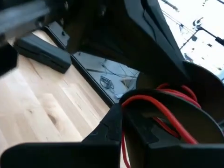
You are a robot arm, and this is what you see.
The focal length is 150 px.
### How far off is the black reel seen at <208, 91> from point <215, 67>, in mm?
Estimated: 3688 millimeters.

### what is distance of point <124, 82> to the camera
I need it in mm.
About 3610 millimeters from the camera.

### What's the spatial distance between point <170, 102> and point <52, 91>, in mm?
325 millimeters or so.

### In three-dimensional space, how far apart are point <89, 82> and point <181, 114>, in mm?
It's about 453 millimeters.

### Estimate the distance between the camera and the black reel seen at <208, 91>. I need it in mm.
I'd say 100 millimeters.

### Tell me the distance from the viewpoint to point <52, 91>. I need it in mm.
I'd estimate 360 millimeters.

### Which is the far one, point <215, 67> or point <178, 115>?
Point <215, 67>.

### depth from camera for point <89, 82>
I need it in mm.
About 525 millimeters from the camera.

